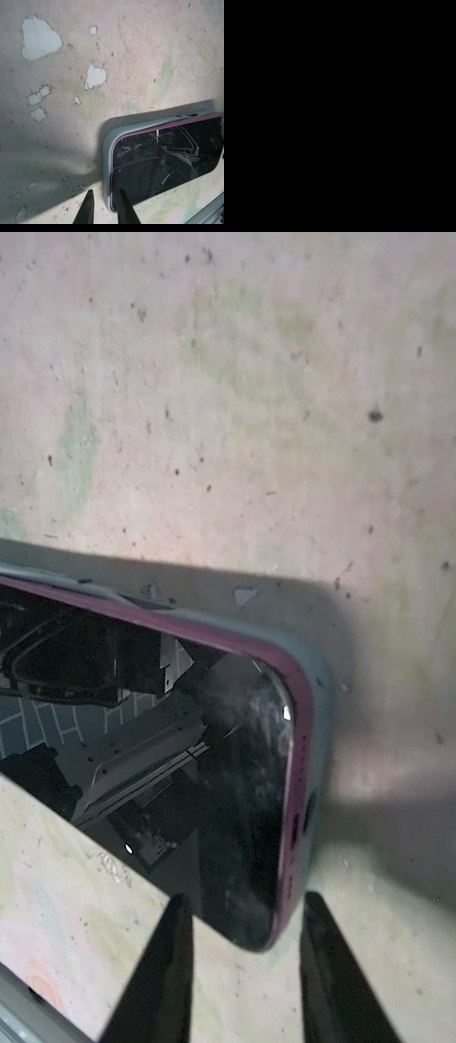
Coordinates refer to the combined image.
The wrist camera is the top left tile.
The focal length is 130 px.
whats closer to the camera point <221, 208> or the pale phone case at <106, 155> the pale phone case at <106, 155>
Tell me the distance between the camera and point <28, 17>. 6.3 cm
Measure the straight-line distance from the pale phone case at <106, 155> to point <131, 94>. 4.8 cm
What distance separates point <130, 37> from the camera? 9.1 cm
distance point <108, 34> and point <211, 174> 24.5 cm
Please report the distance between the lens and point <88, 63>. 8.1 cm
depth from camera for point <108, 34> 8.4 cm
